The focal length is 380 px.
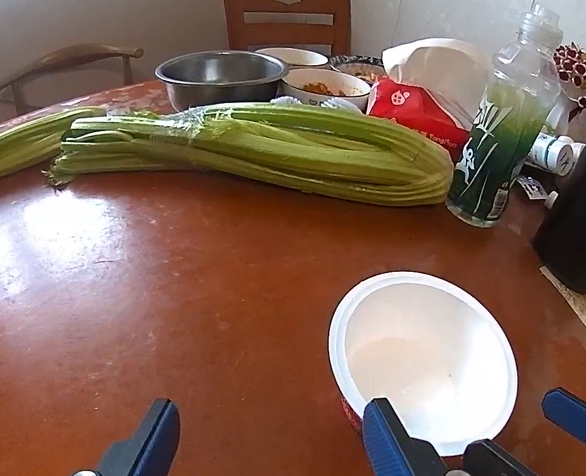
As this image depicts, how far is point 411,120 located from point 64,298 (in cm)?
36.4

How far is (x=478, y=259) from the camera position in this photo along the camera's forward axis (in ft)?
1.03

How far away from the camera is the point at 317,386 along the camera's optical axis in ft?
0.68

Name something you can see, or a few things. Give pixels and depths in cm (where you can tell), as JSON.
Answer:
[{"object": "green bottle", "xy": [498, 145], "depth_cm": 29.4}, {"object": "steel pot", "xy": [217, 78]}]

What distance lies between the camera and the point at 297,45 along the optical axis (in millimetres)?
1084

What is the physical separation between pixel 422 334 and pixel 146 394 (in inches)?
6.88

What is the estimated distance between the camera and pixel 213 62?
476mm

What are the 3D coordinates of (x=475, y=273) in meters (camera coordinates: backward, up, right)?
(-0.301, -0.025, 0.161)

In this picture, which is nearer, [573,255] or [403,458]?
[403,458]

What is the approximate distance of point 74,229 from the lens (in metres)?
0.29

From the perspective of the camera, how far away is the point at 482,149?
0.31 metres

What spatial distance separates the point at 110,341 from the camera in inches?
8.43

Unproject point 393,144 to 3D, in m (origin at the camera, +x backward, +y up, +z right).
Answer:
(-0.322, 0.086, 0.090)

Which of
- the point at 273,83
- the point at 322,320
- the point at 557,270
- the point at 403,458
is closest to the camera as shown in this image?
the point at 403,458

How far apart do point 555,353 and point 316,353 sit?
20.8 centimetres

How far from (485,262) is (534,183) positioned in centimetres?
22.2

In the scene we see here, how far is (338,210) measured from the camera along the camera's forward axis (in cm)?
33.7

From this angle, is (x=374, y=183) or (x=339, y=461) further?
(x=374, y=183)
